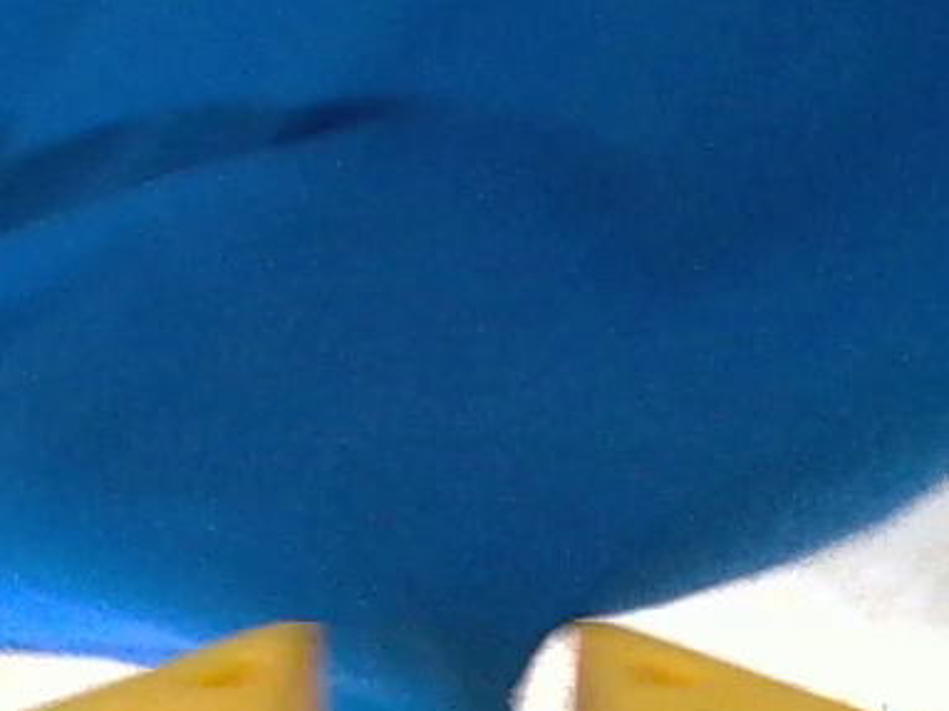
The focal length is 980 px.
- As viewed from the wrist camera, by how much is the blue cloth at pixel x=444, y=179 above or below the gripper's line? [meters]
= 0.014 up
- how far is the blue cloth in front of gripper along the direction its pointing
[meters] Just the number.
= 0.106
